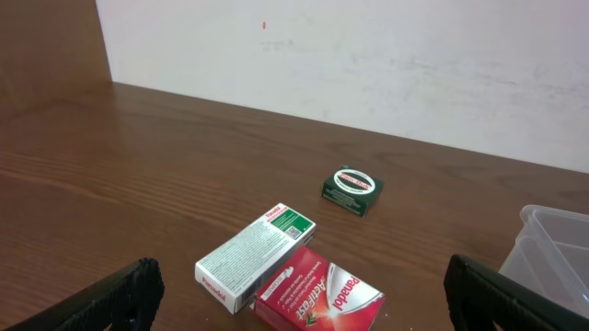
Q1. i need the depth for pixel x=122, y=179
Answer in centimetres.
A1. 38.9 cm

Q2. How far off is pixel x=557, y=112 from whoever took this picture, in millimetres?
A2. 516 mm

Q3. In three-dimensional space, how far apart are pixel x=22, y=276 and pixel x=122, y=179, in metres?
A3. 0.152 m

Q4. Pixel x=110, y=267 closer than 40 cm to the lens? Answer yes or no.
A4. Yes

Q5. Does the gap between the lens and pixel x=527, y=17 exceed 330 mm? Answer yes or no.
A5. Yes

